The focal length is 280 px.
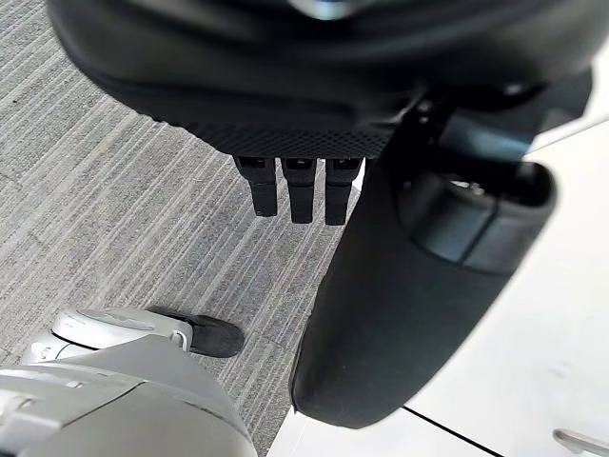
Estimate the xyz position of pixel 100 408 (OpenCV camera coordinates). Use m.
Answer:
(-0.077, 0.059, 0.100)

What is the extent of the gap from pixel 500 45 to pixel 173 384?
0.548 ft

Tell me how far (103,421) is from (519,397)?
0.317 m

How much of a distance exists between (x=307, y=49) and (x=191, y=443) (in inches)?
4.83

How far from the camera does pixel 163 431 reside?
0.099 m

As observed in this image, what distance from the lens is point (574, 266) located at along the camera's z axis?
0.286 m

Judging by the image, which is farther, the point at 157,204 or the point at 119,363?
the point at 157,204

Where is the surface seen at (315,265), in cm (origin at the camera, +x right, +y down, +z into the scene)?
(-0.5, 5.4, 66.7)

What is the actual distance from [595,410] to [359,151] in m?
0.279

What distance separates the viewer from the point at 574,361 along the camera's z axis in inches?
9.48

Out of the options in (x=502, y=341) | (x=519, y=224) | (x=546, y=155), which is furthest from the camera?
(x=546, y=155)

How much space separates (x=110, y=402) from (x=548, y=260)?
39.2cm

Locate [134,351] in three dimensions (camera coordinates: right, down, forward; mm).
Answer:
(-113, 68, 175)

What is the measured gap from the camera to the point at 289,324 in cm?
62.4

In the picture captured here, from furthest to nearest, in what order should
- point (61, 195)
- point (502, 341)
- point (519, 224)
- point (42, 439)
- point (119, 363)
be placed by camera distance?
point (61, 195)
point (502, 341)
point (119, 363)
point (42, 439)
point (519, 224)

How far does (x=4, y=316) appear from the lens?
46.7cm

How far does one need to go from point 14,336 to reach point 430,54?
2.309 feet

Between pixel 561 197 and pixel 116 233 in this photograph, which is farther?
pixel 116 233

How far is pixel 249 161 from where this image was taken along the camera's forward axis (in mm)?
118

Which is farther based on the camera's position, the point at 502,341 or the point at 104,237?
the point at 104,237

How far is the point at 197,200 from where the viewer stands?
0.599m

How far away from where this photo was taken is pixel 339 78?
4.5 centimetres

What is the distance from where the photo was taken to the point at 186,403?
0.402ft
